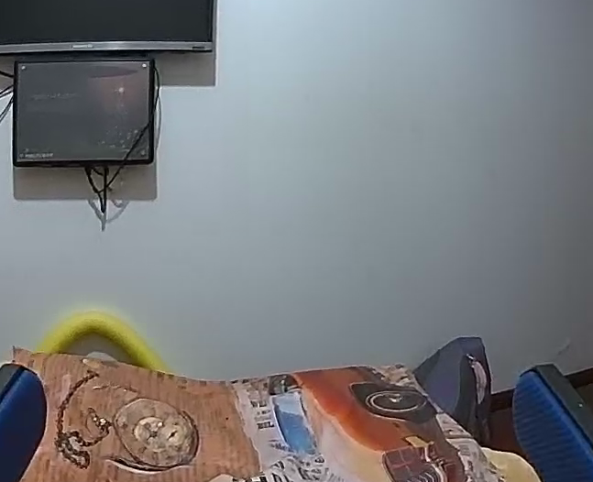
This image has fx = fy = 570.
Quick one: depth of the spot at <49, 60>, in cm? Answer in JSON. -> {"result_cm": 136.7}
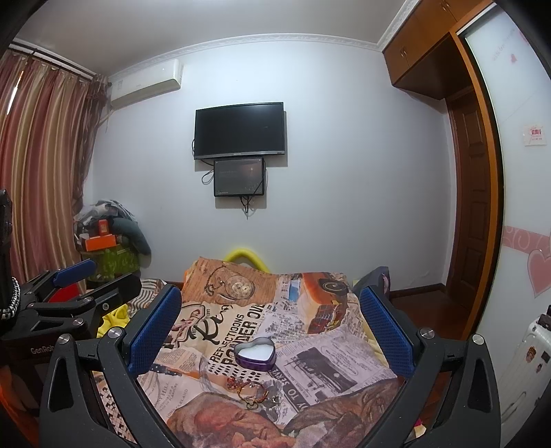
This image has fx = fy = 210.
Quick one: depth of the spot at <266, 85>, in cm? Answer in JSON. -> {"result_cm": 152.7}
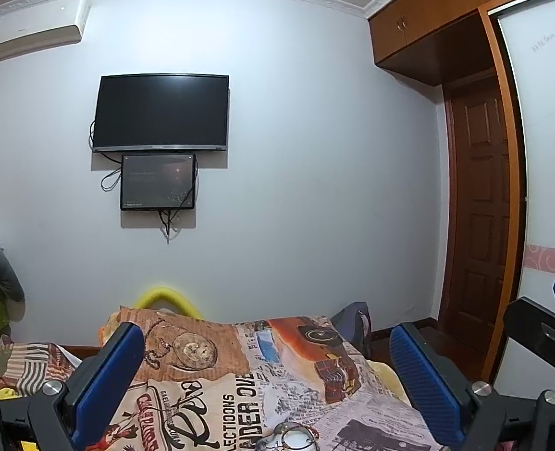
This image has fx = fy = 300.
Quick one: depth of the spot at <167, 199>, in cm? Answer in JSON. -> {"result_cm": 143.0}
